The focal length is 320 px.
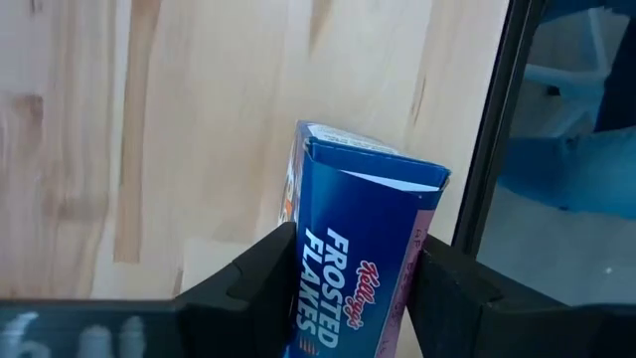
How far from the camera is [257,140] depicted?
0.21 meters

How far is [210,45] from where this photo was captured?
19.2 centimetres

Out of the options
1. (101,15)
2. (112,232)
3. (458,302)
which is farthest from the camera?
(112,232)

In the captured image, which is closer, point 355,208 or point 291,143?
point 355,208

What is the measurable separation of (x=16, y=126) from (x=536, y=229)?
136.5 cm

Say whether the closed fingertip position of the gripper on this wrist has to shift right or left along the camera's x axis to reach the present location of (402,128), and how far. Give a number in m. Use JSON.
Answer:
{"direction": "right", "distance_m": 0.045}

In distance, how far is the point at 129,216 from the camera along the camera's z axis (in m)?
0.20

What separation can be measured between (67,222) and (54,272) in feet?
0.12

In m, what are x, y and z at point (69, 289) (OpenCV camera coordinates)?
(-0.164, 0.071, 0.208)

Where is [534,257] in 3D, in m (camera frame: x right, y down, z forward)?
(0.784, 0.275, 1.168)

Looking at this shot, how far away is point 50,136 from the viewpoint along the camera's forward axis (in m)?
0.19

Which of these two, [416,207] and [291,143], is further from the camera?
[291,143]

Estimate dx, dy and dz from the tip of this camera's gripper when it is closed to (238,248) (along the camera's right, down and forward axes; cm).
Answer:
(-6.5, 2.6, 10.8)

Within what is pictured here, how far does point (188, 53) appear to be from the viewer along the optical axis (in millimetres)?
191

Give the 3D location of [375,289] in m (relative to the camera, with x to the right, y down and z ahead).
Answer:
(0.014, 0.027, 0.080)

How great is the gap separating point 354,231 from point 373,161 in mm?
18

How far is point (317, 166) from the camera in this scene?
7.8cm

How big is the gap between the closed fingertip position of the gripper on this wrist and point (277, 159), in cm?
11.2

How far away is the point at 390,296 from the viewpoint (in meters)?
0.08

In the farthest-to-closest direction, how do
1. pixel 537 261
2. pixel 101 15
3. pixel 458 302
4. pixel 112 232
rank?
pixel 537 261, pixel 112 232, pixel 101 15, pixel 458 302

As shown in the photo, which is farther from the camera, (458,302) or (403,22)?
(403,22)

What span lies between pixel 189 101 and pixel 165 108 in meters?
0.01

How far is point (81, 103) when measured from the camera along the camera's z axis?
189 millimetres

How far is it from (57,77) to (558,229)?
1.43 meters

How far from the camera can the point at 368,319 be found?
8.2 centimetres

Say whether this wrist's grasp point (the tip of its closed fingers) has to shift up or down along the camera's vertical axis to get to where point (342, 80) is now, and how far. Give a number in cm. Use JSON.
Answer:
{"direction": "up", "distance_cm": 8.4}

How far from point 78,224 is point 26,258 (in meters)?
0.04
